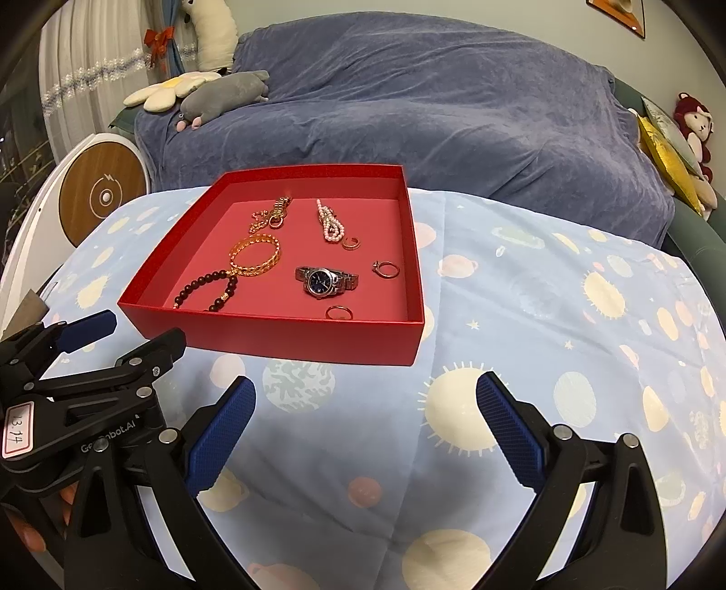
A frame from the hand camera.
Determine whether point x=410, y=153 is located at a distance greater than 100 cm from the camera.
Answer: No
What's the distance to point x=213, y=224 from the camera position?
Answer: 31.0 cm
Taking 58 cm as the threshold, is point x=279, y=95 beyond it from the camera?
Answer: Yes
